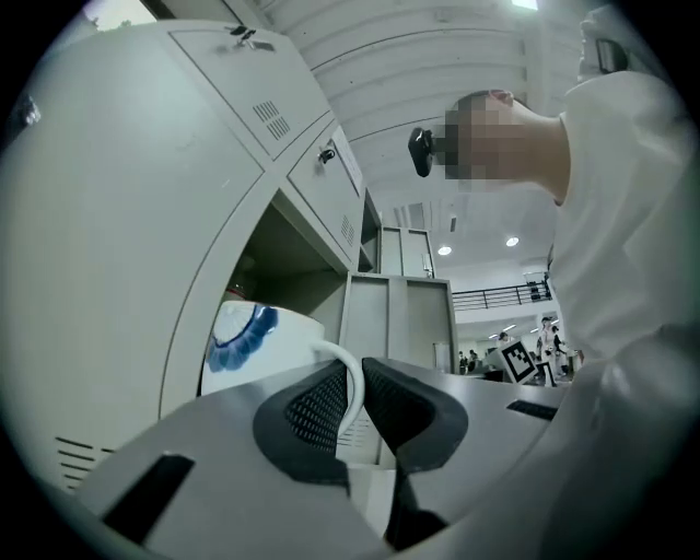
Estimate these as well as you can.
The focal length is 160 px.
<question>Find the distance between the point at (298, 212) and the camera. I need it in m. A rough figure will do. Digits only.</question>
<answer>0.25</answer>
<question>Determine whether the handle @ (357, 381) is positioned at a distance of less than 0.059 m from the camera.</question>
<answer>no</answer>
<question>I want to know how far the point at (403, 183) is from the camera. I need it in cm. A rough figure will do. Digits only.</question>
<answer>153</answer>
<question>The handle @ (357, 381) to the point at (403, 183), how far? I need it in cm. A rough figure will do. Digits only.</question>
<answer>186</answer>
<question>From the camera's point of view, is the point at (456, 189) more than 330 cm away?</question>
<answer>no</answer>
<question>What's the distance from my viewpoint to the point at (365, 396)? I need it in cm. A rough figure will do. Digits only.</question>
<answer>10</answer>
